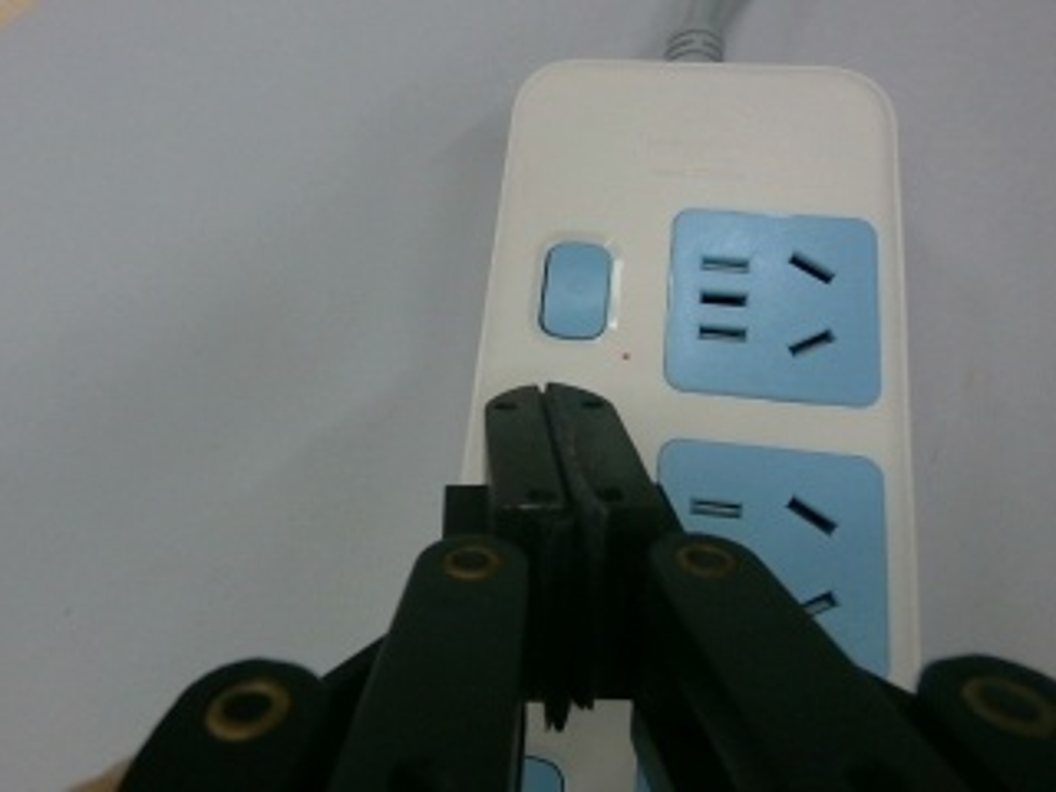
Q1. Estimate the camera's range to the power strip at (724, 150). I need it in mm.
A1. From the viewpoint of this photo, the power strip at (724, 150) is 133 millimeters away.

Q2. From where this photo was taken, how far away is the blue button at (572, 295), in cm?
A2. The estimated depth of the blue button at (572, 295) from the camera is 12.7 centimeters.

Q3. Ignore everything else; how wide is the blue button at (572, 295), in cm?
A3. The span of the blue button at (572, 295) from edge to edge is 1.2 centimeters.

